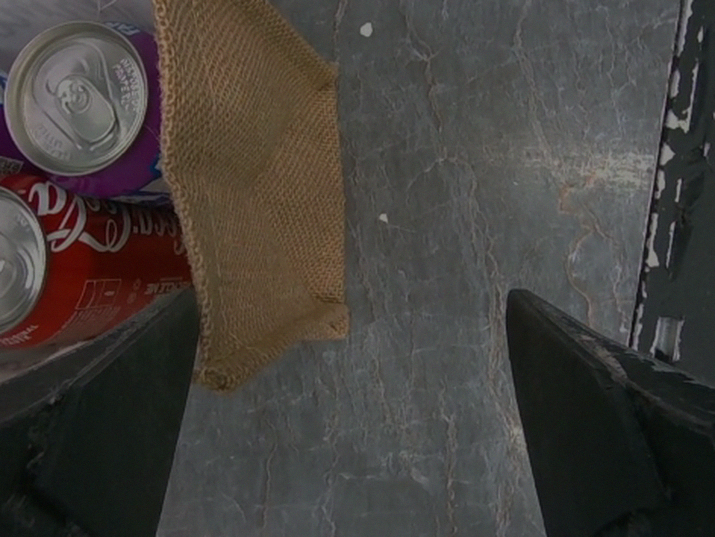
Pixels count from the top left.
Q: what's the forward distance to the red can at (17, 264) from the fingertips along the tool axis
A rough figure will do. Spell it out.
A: four centimetres
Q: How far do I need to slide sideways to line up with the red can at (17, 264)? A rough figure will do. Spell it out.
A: left by eleven centimetres
